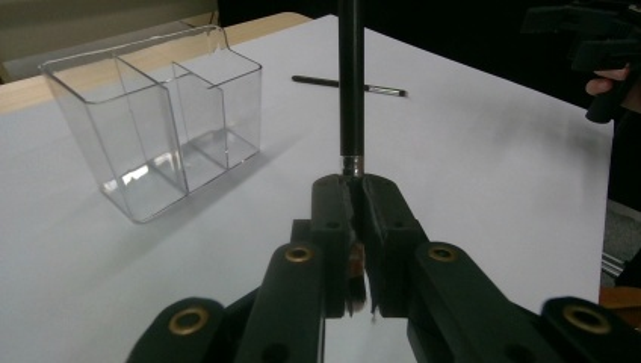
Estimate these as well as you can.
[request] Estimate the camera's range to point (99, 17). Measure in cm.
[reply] 128.4
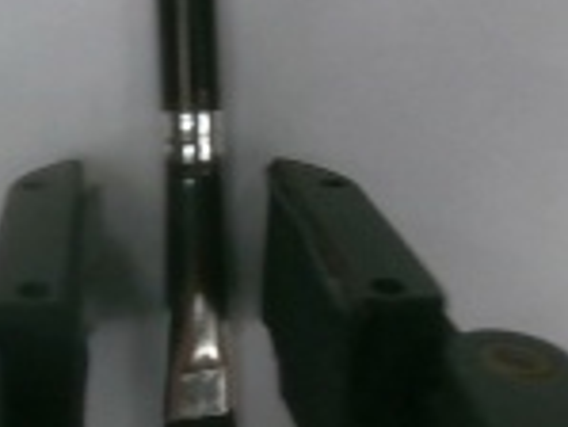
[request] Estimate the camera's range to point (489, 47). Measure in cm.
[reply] 11.1
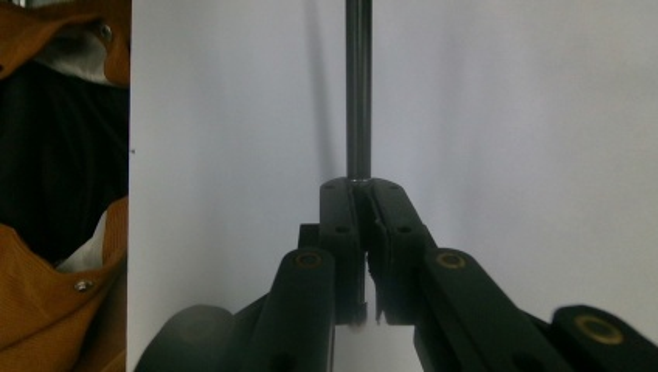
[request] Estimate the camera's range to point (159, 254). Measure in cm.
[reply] 17.1
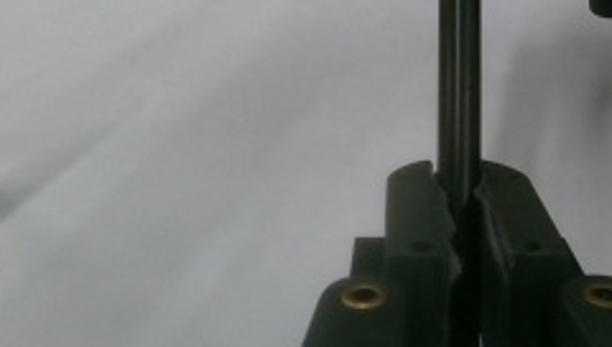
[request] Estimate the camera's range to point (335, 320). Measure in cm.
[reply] 6.7
